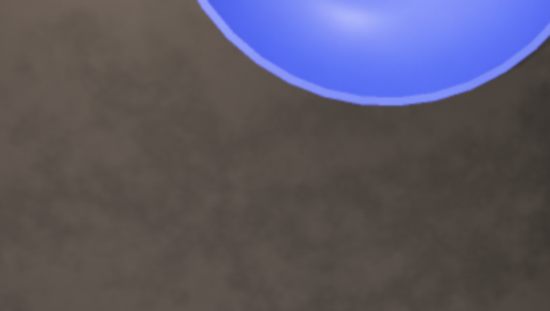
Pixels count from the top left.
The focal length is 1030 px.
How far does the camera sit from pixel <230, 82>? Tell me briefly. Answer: Approximately 16.7 in.
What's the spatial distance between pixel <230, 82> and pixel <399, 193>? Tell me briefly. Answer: Close to 3.3 in.
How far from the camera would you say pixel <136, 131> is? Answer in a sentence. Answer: Pixel <136, 131> sits about 17.1 in away.
